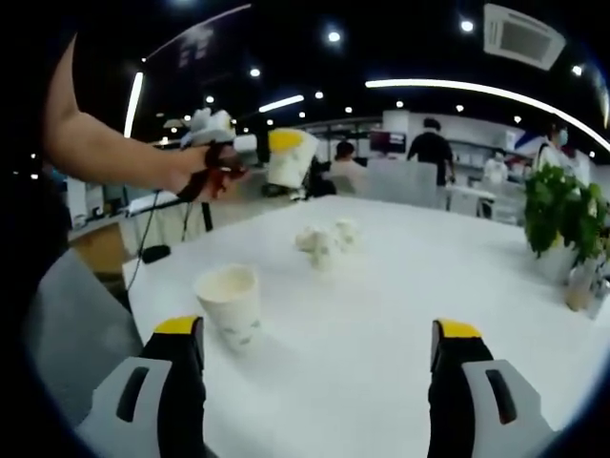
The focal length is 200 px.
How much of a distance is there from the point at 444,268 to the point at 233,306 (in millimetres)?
434

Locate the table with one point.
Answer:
(381, 286)

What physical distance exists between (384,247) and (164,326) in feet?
1.683

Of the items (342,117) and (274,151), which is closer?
(274,151)

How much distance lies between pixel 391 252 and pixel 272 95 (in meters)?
4.951

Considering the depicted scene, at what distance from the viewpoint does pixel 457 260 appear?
417 millimetres

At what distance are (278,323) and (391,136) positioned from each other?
3.200 m

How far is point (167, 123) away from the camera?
3888 millimetres

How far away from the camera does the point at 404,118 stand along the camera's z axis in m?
4.292

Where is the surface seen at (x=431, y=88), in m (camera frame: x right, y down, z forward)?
(2.605, -3.231, 3.096)

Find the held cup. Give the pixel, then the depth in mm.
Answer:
(291, 157), 282 mm

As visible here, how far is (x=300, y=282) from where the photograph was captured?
1.215ft

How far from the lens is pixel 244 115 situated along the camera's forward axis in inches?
190.20

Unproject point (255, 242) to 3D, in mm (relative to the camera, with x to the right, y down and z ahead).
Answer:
(-168, 29, 561)

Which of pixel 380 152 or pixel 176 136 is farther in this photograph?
pixel 176 136

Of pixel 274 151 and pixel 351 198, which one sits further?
pixel 351 198

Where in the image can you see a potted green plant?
(562, 215)

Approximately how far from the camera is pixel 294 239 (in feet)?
1.926

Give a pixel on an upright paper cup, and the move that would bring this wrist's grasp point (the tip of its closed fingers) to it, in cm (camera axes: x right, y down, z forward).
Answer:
(231,304), offset (-9.1, 1.3, 4.4)

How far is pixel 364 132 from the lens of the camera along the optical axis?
198.99 inches

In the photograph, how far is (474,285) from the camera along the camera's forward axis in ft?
1.021
